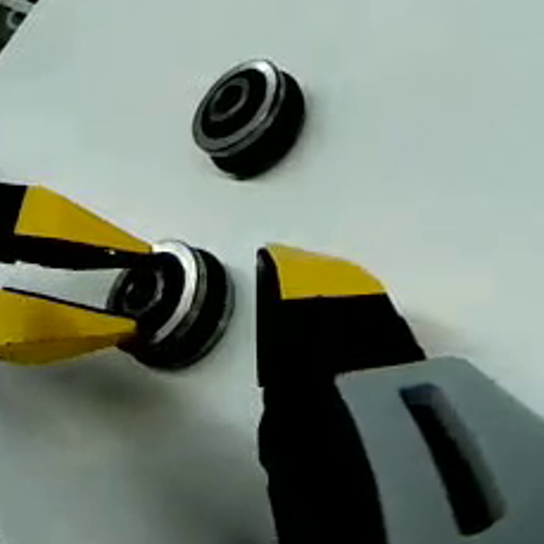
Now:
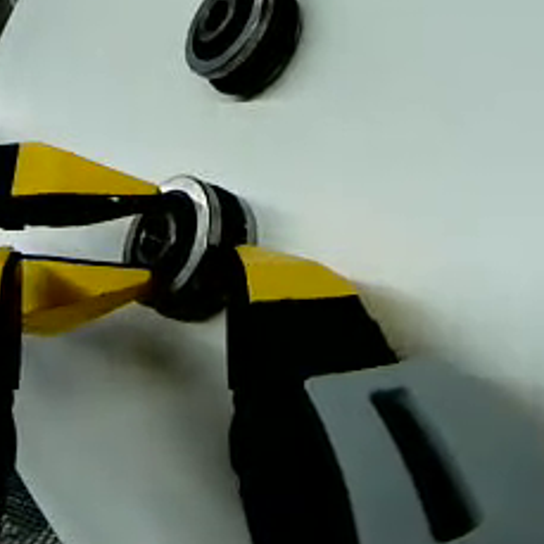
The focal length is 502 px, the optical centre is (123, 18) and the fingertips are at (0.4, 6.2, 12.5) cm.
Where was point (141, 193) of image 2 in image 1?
[135, 250]
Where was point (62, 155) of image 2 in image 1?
[66, 204]
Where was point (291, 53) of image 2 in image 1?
[292, 143]
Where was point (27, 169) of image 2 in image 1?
[31, 212]
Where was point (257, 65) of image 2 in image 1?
[260, 151]
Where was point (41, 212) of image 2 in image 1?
[36, 252]
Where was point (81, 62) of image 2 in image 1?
[82, 110]
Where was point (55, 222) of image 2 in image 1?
[48, 262]
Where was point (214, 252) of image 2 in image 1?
[198, 311]
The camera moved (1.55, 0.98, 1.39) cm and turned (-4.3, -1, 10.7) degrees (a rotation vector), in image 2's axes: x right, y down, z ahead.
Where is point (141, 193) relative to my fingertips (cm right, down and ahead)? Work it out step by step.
In image 1: (135, 250)
Lens distortion: too large to triangulate
Estimated depth: about 14.2 cm
Right of the camera: about 0.5 cm
Down from the camera: about 5.2 cm
Offset = (right, down, depth) - fingertips = (0.5, 5.2, 14.2) - (0.4, 6.2, 12.5) = (0.1, -1.0, 1.7) cm
Between the fingers? no
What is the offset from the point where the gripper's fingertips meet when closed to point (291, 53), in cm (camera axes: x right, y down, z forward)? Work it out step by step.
In image 1: (292, 143)
Lens distortion: too large to triangulate
Estimated depth: about 15.5 cm
Right of the camera: about 5.4 cm
Down from the camera: about 1.1 cm
Offset = (right, down, depth) - fingertips = (5.4, 1.1, 15.5) - (0.4, 6.2, 12.5) = (5.0, -5.1, 3.0) cm
Between the fingers? no
